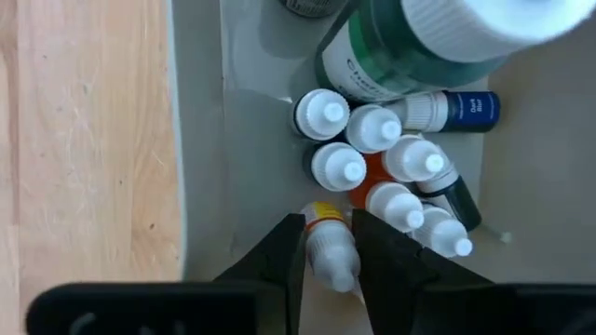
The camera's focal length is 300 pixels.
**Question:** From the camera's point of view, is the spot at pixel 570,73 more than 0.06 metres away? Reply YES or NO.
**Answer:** YES

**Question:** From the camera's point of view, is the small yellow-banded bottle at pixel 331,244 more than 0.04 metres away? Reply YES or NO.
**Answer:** YES

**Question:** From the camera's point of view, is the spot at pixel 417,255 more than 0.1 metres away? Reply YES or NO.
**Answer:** NO

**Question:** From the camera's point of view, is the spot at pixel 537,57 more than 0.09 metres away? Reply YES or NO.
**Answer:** YES

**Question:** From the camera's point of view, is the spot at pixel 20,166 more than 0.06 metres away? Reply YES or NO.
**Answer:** YES

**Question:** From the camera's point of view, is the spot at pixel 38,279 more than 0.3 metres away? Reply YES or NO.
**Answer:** NO

